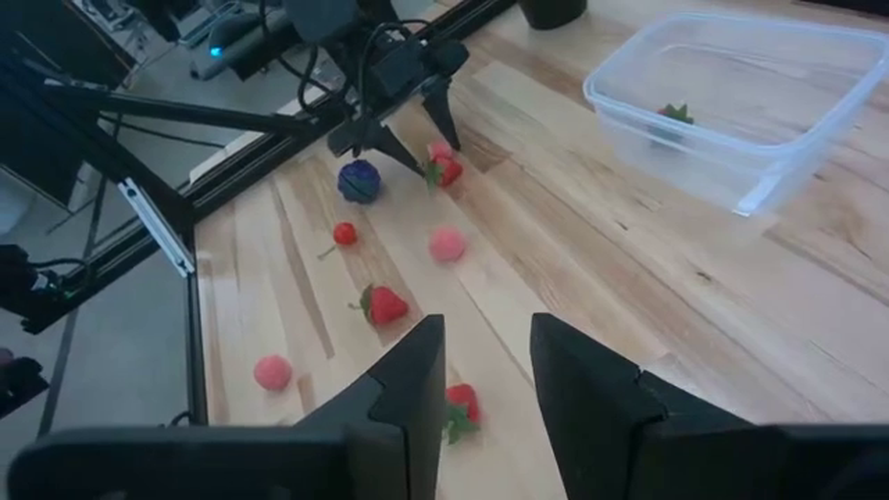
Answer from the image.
* **fingertips → the red strawberry seen at column 384, row 307:** 0.301 m
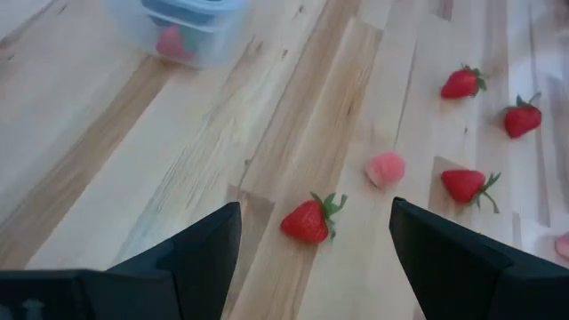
* **fingertips → the red strawberry seen at column 307, row 225:** 0.099 m
